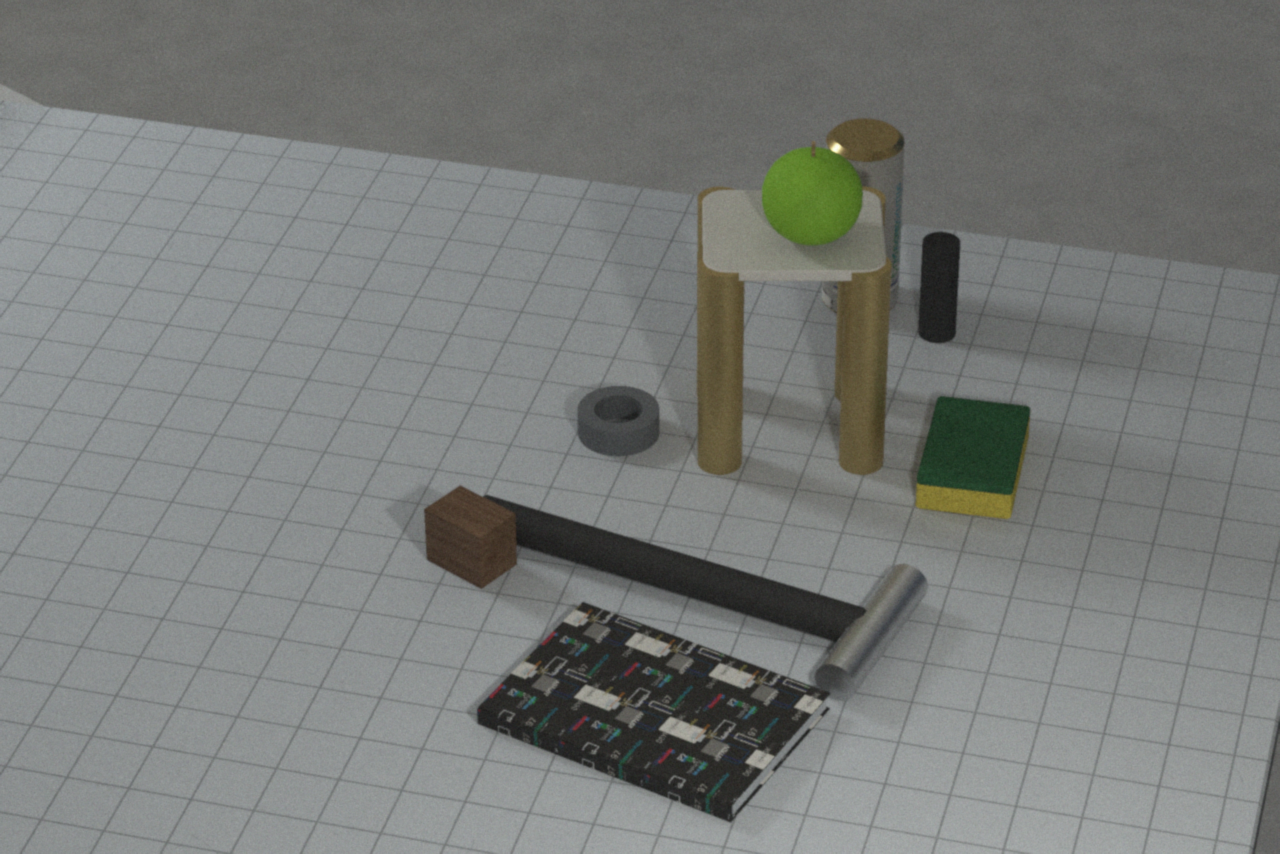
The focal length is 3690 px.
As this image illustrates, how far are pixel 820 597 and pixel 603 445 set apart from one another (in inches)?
9.05

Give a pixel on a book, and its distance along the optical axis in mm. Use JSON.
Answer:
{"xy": [655, 710], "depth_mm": 2185}

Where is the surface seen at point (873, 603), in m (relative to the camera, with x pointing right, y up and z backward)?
(0.142, -0.107, -2.246)

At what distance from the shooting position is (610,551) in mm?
2298

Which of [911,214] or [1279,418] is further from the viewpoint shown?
[911,214]

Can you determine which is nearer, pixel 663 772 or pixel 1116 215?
pixel 663 772

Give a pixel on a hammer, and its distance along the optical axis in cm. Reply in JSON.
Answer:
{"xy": [741, 591], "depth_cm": 226.4}

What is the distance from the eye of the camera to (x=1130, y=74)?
14.488ft

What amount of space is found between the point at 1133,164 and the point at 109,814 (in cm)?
234.9

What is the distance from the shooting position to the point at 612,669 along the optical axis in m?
2.217

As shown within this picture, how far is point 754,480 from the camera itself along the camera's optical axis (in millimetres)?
2395

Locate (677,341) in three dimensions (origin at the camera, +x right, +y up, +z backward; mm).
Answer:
(26, 59, -2528)

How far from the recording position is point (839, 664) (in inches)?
86.51

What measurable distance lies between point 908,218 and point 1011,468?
1.813 m

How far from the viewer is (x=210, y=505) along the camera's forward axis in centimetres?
237.6

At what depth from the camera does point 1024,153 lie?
4.268 m

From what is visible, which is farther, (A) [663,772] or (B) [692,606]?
(B) [692,606]

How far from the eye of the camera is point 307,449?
2426 millimetres

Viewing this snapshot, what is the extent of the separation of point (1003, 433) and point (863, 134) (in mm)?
240
